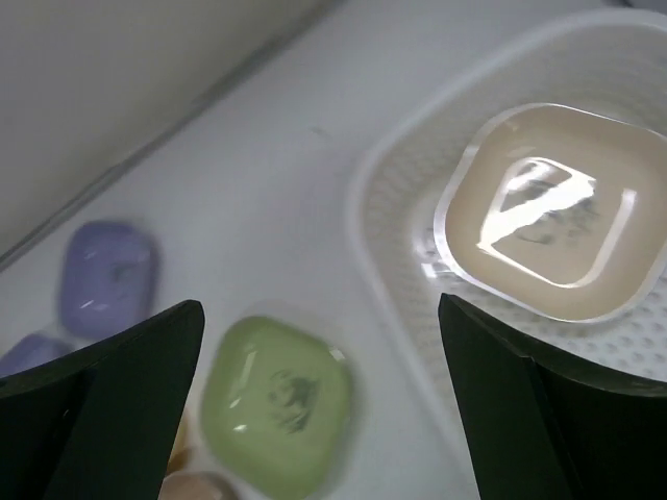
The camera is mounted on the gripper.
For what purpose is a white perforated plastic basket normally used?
Storing or carrying items
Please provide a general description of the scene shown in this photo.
Two dark gripper fingers reach over a pale surface on which several rounded-square dishes in green, purple and other colours are placed. To the right stands a white perforated plastic basket containing a beige dish. Much of the image is somewhat blurred.
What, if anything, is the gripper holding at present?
The gripper does not appear to be holding anything.
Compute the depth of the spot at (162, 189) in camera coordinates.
500 millimetres
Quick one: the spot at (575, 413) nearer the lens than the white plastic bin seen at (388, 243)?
yep
